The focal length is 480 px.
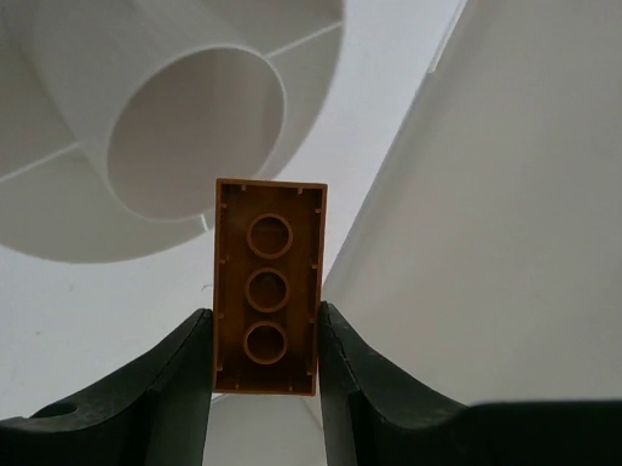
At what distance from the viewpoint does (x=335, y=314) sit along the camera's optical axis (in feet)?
0.438

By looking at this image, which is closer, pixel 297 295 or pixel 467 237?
pixel 297 295

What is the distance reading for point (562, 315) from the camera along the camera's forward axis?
412mm

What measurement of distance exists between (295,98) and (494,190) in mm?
291

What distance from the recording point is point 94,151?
133mm

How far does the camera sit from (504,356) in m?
0.466

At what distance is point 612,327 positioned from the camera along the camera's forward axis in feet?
1.257

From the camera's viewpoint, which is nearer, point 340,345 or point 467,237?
point 340,345

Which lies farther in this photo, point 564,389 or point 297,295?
point 564,389

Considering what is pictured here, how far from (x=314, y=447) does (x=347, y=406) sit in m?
0.720

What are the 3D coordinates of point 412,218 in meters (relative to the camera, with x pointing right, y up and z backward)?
(0.106, 0.015, -0.513)

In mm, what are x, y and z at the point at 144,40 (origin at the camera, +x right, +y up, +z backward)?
(-45, 52, -128)

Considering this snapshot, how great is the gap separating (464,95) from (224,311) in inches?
14.51

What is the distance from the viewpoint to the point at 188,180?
0.172 m

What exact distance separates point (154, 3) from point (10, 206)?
0.254 ft

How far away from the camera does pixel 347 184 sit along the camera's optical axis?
1.531 feet

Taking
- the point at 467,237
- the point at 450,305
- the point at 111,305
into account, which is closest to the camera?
the point at 111,305

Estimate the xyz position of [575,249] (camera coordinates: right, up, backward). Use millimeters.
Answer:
(211, -14, -393)

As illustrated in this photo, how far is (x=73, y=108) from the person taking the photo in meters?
0.139

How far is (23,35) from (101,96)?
57 millimetres

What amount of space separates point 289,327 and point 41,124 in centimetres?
10.2

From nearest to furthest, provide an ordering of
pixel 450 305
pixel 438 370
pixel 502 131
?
pixel 502 131, pixel 450 305, pixel 438 370

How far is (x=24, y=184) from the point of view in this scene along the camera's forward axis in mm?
145
